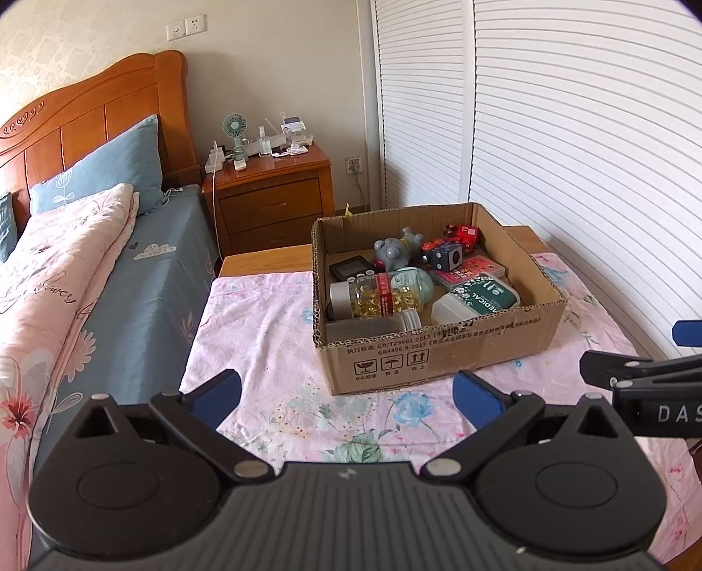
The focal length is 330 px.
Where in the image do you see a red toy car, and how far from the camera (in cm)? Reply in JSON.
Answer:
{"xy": [463, 233], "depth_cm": 44.9}

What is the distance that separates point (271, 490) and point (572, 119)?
65.9 cm

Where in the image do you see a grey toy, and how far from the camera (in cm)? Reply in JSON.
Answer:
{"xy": [395, 251], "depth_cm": 40.9}

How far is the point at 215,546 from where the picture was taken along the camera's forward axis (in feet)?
0.12

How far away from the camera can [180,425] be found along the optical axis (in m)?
0.07

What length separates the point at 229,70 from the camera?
1090mm

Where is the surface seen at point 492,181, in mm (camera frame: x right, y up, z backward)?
(362, 284, -724)

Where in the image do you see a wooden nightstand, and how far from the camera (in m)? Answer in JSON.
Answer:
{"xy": [272, 198], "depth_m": 1.132}

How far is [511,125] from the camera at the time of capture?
0.58m

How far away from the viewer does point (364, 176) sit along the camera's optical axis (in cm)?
159.1

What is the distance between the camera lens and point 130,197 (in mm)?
874

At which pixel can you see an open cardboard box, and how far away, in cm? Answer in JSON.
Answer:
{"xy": [439, 356], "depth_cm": 29.0}

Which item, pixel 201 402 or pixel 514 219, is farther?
pixel 514 219

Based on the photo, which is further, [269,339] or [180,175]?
[180,175]

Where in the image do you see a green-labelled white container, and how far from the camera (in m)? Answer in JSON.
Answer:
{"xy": [476, 301], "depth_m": 0.316}

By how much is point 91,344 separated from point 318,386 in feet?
1.71

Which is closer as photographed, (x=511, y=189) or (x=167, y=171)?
(x=511, y=189)

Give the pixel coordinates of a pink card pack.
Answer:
[470, 270]

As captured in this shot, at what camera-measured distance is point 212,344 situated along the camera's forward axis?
38.1 centimetres

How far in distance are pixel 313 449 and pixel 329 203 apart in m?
1.06

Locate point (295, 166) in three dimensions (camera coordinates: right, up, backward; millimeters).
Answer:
(-183, 455, -1079)

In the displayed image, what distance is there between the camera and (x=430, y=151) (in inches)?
40.63

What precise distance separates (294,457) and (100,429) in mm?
228
